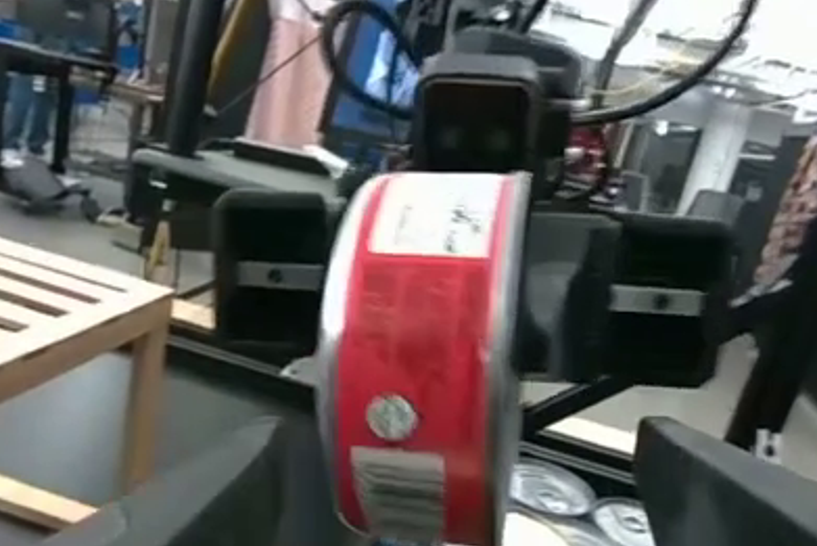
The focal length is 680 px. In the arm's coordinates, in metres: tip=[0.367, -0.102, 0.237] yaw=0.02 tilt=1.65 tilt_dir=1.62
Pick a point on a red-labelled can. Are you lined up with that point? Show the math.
Red-labelled can: pixel (418, 379)
Spot straight below the gripper: below the picture
Offset right in the picture ≈ -0.009 m
Offset up in the picture ≈ 0.019 m
Picture right, in the arm's axes = (cos(yaw), sin(yaw)) = (cos(0.02), sin(0.02)) = (1.000, 0.020)
Picture up, in the arm's axes = (-sin(yaw), cos(yaw)) = (-0.020, 1.000)
Move = offset right × picture right + offset up × picture up = -0.009 × (1.000, 0.020) + 0.019 × (-0.020, 1.000) = (-0.009, 0.019) m
New position = tip + move = (0.367, -0.102) + (-0.009, 0.019) = (0.358, -0.083) m
Length of the move = √((-0.009)² + 0.019²) = 0.021 m
Lined up (within 0.02 m)? 0.021 ≥ 0.02, so no
